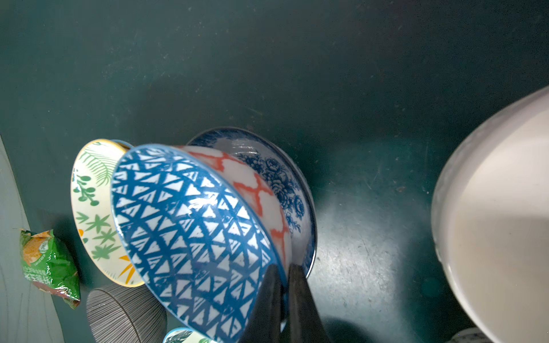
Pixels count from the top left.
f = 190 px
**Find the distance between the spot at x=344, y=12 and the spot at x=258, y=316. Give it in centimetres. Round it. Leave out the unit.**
18

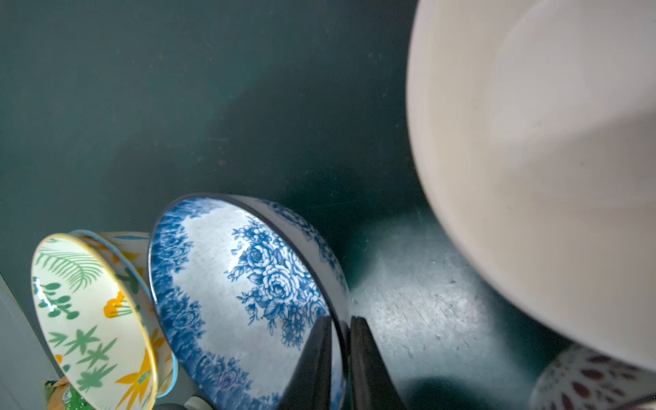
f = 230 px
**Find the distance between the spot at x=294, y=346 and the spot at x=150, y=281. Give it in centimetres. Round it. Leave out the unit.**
8

